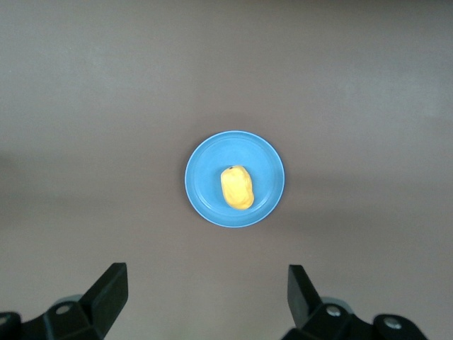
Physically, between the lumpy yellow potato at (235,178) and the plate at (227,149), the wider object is the plate.
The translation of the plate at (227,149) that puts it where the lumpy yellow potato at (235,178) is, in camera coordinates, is 0.015 m right, 0.058 m down and 0.027 m back.
